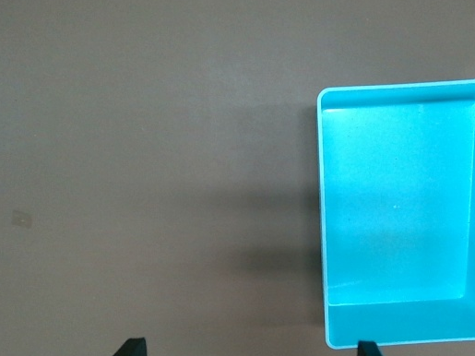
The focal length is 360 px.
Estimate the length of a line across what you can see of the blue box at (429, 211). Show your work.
Actual span ≈ 31.8 cm
Opposite edges: (425, 83), (434, 340)
Span in the image = √((434 − 425)² + (340 − 83)²) = 257 px
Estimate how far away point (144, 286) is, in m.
0.54
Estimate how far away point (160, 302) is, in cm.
54.9
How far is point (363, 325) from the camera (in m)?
0.50
